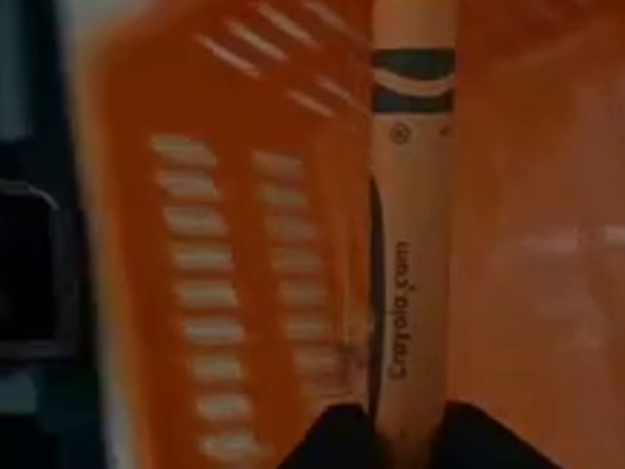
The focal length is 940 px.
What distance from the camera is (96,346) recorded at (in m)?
0.246

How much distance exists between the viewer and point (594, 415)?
166 mm

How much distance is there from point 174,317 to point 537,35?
84mm

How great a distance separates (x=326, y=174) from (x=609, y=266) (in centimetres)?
6.4

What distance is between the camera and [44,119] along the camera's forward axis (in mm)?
263

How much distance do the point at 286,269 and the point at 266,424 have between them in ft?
0.108

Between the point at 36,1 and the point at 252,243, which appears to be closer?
the point at 252,243

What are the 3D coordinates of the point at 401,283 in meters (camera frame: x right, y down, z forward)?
(0.009, 0.005, 0.090)

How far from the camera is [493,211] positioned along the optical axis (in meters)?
0.181

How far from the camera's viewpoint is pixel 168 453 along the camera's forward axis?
0.520 feet

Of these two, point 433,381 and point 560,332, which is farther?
point 560,332

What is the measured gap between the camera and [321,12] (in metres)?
0.165

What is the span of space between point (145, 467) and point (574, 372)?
0.078m

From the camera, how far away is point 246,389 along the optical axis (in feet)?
0.574

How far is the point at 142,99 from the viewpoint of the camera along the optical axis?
0.175 m

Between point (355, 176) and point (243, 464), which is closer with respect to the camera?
point (243, 464)

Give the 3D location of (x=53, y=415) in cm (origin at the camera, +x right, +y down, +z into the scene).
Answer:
(-7.0, 4.9, 25.1)

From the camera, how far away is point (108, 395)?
245mm

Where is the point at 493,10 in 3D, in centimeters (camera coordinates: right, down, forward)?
(3.2, -3.9, 16.7)

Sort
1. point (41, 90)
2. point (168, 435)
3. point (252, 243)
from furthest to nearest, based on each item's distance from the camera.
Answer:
point (41, 90) → point (252, 243) → point (168, 435)

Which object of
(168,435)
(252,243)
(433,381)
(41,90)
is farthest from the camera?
(41,90)

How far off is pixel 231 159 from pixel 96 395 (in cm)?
9.0

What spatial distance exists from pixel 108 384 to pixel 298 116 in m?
0.096
